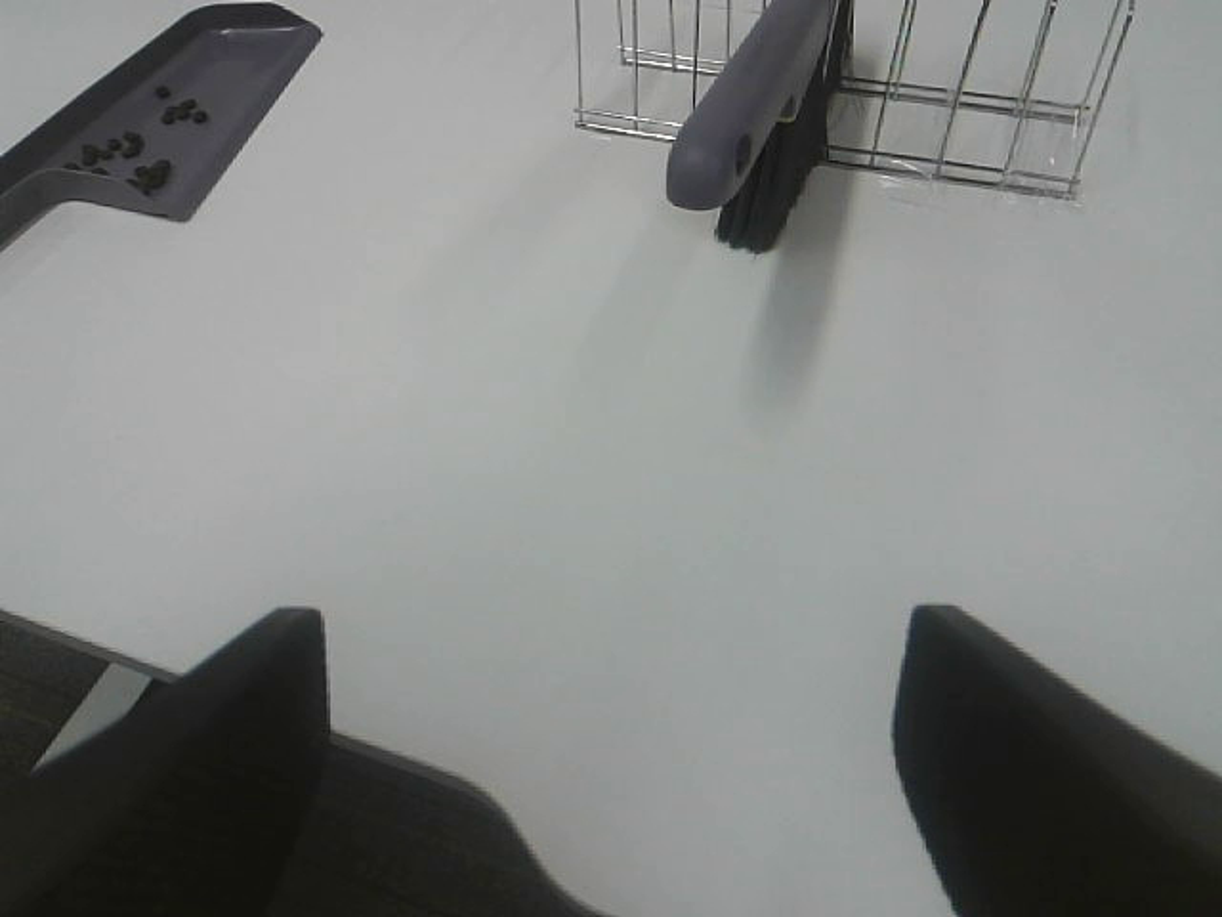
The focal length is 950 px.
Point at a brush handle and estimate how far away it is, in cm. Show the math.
Location: (760, 85)
Edges: (721, 74), (785, 119)
Size in pixels = √((785 - 721)² + (119 - 74)²) = 78 px
True size ≈ 3.3 cm
Distance from the camera = focal length × true size / size in pixels = 950 × 3.3 / 78 = 40.2 cm
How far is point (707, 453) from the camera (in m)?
0.429
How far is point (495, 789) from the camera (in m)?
0.337
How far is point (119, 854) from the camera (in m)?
0.071
